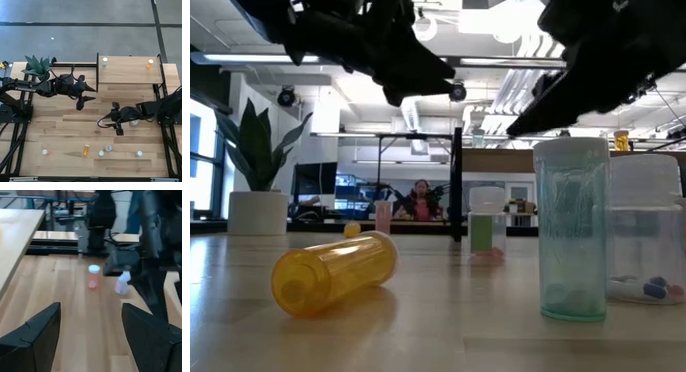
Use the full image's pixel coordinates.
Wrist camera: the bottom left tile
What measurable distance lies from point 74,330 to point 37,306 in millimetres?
106

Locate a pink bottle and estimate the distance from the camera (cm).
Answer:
[93, 277], 40.7 cm

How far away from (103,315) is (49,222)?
7.798 feet

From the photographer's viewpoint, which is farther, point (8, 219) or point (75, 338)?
point (8, 219)

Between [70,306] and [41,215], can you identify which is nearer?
[70,306]

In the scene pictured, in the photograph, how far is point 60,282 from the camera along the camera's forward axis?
43.9cm

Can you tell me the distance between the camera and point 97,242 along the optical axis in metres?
0.54

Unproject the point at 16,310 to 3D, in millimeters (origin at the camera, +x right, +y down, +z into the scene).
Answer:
(-166, 65, 354)

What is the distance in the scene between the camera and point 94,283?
0.42m

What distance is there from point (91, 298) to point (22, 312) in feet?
0.54

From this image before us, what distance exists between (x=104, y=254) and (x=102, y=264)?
0.121 ft

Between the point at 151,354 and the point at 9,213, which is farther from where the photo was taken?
the point at 9,213

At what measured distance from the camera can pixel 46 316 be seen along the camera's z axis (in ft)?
0.26

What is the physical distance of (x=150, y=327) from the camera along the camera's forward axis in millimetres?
75

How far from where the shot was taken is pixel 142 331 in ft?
0.27

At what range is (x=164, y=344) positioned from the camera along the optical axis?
66 millimetres

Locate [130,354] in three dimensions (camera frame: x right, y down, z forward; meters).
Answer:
(0.071, 0.134, 0.301)

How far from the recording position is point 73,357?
286mm
